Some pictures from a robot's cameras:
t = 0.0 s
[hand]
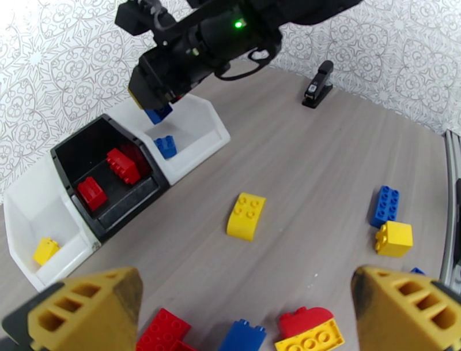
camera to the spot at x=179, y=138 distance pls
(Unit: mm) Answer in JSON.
{"result_mm": 413}
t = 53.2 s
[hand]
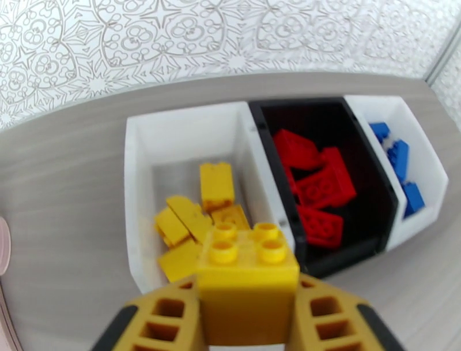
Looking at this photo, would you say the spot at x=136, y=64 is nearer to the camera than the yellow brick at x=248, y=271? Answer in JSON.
{"result": false}
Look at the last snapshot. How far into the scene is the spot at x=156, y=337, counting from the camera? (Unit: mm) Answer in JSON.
{"result_mm": 45}
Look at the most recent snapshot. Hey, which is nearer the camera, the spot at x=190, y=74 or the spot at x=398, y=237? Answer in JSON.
{"result": "spot at x=398, y=237"}
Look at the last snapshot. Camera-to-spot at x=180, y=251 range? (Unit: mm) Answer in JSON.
{"result_mm": 196}
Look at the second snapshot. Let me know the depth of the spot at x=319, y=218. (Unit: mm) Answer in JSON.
{"result_mm": 240}
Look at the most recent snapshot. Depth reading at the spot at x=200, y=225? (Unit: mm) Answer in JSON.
{"result_mm": 211}
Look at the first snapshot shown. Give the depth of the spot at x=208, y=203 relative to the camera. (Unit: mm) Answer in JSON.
{"result_mm": 313}
